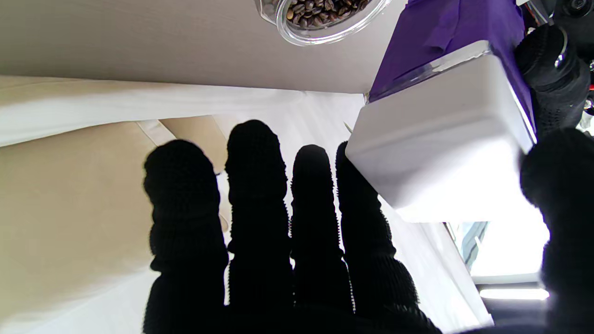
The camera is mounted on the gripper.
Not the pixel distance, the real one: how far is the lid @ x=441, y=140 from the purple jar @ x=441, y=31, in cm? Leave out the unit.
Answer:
6.5
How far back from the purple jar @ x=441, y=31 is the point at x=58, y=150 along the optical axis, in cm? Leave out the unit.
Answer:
20.9
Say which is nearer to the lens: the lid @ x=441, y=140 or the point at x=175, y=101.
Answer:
lid @ x=441, y=140
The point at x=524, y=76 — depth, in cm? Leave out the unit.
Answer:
11.6
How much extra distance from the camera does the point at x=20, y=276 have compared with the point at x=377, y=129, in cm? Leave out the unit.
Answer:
16.9
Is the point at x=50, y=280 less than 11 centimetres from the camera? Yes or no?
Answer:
no
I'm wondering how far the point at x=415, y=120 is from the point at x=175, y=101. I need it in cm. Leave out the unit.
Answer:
44.5
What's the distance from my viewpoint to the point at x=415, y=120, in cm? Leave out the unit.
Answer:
8.7
